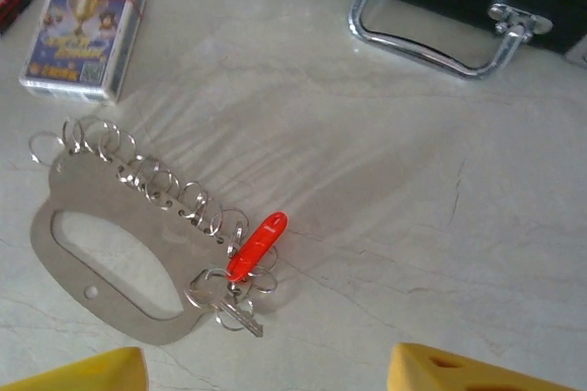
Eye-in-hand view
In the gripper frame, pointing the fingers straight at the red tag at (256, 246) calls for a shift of 0.4 centimeters left and 3.8 centimeters down.
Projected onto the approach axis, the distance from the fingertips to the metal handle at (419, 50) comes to 21.2 centimeters.
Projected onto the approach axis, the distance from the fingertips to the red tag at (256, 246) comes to 12.3 centimeters.
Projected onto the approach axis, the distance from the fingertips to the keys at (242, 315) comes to 11.4 centimeters.
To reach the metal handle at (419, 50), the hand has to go right.
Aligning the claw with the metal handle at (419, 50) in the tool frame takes 10.1 centimeters right and 5.8 centimeters up.
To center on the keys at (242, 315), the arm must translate left.
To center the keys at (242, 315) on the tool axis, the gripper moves 1.3 centimeters left and 8.0 centimeters down.
